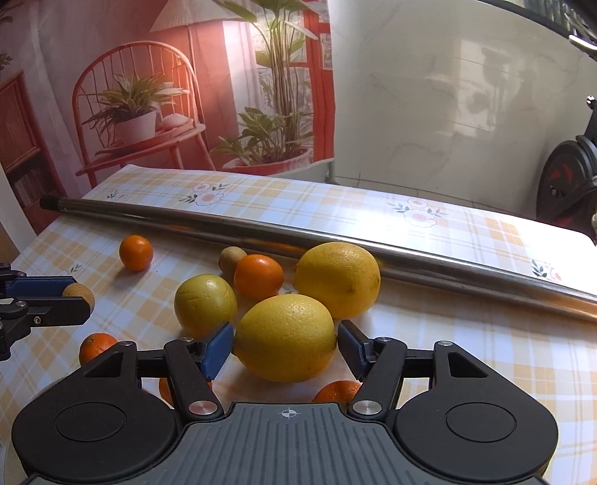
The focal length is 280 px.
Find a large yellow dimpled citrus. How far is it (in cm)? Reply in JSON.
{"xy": [284, 339], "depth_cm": 14.5}
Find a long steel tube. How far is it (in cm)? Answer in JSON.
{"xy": [399, 263], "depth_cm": 21.3}
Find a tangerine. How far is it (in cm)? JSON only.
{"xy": [135, 251], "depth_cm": 24.9}
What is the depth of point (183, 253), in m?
0.278
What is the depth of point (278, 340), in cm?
14.5
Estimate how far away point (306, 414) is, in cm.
5.5
